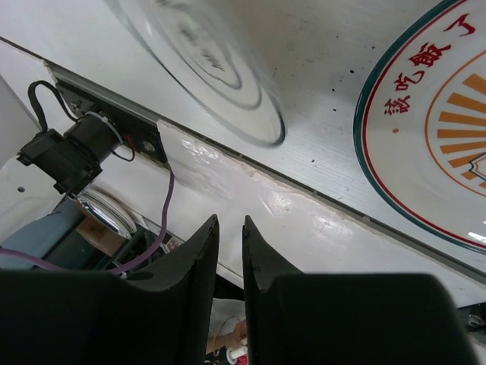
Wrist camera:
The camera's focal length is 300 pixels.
Were the plate near (421, 114) exchanged with an item placed at the very middle of the picture, in which direction, right or left, would the plate near (421, 114) be carried?
(A) left
(B) right
Answer: (A) left
If the gripper shifted slightly right, as seen from its camera, would its distance to the small screw near (149, 147) become larger or smaller?
(A) larger
(B) smaller
Answer: (A) larger
